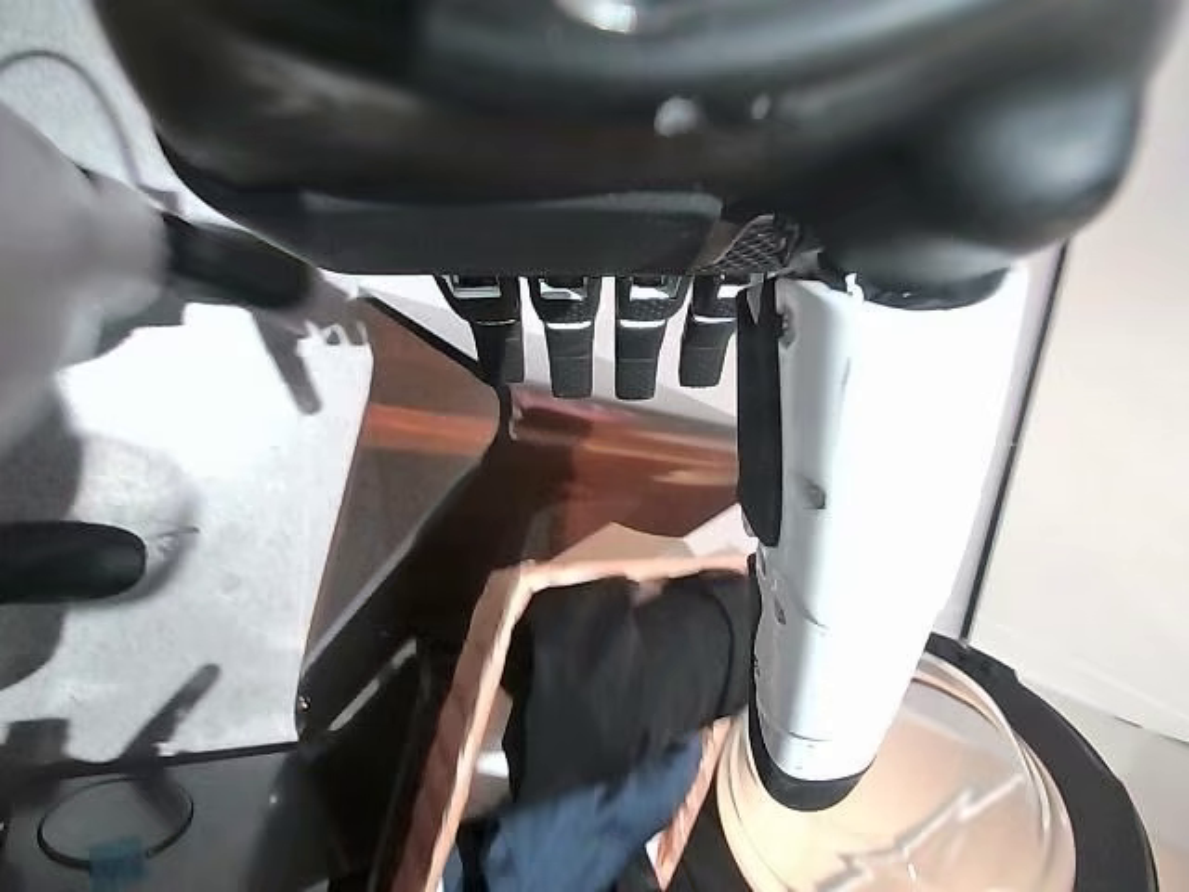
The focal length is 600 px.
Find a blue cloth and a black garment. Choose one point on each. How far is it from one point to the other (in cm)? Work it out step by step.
Blue cloth: pixel (567, 844), depth ≈ 35.3 cm
Black garment: pixel (614, 677), depth ≈ 30.2 cm
Offset across the image ≈ 12.1 cm
Depth offset = 35.3 - 30.2 = 5.1 cm
Straight-line distance = sqrt(offset across the image^2 + depth offset^2) = sqrt(12.1^2 + 5.1^2) = 13.1 cm
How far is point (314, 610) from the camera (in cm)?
62.0
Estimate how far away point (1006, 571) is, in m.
1.625
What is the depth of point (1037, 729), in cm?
59.3
